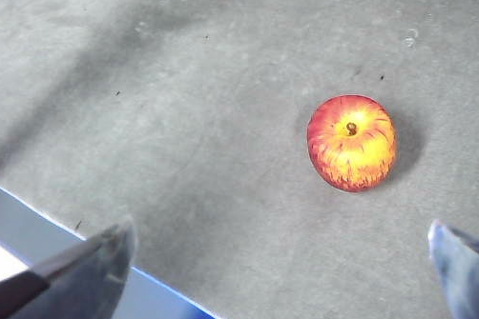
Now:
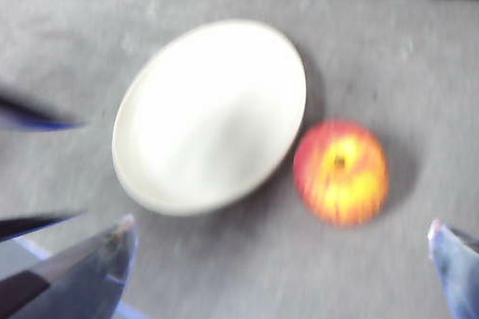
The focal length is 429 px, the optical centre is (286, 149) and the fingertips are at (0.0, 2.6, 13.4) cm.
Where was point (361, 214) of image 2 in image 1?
[370, 178]
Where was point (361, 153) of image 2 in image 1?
[371, 121]
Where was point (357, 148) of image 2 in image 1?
[368, 116]
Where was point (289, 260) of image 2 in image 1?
[300, 223]
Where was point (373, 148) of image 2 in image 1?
[383, 117]
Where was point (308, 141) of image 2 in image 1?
[321, 110]
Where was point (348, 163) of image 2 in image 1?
[360, 130]
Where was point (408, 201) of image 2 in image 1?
[413, 169]
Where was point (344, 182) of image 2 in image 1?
[355, 147]
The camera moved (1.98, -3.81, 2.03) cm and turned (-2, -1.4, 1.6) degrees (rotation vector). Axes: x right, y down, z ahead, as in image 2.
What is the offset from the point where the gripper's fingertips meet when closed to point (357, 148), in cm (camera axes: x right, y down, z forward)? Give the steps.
Same point in image 1: (368, 116)
Lens distortion: small
Corrected for the turn = (368, 116) rotated by (2, 1.4, -1.6) degrees = (378, 98)
Disparity in y = 98 - 148 = -50 px
Pixels from centre = 98 - 149 = -51 px
Depth = (focal length * move down - pixels from centre * move ahead) / disparity = (429 * (-3.81) - (-51) * 2.03) / (-50) = (-1634.49 - (-103.53)) / (-50) = -1530.96 / (-50) = 30.6 cm
Right of the camera = (x - centre x) * depth / focal length = (357 - 286) * 30.6 / 429 = 5.1 cm
Down from the camera = (y - centre y) * depth / focal length = (148 - 149) * 30.6 / 429 = -0.1 cm
From the fingertips = (right, down, depth) - fingertips = (5.1, -0.1, 30.6) - (0.0, 2.6, 13.4) = (5.1, -2.7, 17.2) cm
Between the fingers? no
